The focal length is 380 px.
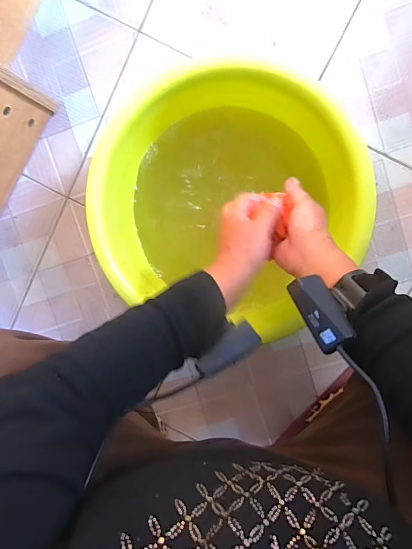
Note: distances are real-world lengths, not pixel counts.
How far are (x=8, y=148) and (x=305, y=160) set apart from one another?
0.464m

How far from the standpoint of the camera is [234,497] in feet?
0.780

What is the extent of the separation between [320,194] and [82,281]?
0.440m

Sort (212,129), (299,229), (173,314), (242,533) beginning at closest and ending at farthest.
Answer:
(242,533)
(173,314)
(299,229)
(212,129)

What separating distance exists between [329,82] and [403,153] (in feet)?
0.546

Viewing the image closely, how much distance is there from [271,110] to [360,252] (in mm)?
233

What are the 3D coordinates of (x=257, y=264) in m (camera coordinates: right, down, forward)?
(0.055, -0.011, 0.402)

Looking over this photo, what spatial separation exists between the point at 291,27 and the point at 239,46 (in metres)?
0.085

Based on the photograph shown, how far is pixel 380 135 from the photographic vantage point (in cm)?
61.3

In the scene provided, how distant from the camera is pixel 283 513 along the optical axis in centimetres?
23.4

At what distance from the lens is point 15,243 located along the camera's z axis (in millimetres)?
696

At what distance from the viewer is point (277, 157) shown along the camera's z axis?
55.8 centimetres

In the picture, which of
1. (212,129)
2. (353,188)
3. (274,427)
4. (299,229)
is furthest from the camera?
(274,427)

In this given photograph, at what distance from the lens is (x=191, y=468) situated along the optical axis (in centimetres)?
27.6

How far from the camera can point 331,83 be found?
0.606m

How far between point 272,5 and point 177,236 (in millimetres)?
398

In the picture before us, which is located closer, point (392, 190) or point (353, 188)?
point (353, 188)

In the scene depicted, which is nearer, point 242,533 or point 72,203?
point 242,533

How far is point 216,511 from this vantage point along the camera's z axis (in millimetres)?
229

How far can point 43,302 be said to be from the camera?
2.323 feet

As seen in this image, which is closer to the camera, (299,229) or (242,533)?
(242,533)

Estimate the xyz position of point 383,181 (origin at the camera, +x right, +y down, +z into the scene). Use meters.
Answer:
(0.293, -0.153, 0.623)

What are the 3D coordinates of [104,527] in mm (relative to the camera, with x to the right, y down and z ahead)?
(-54, 135, 201)
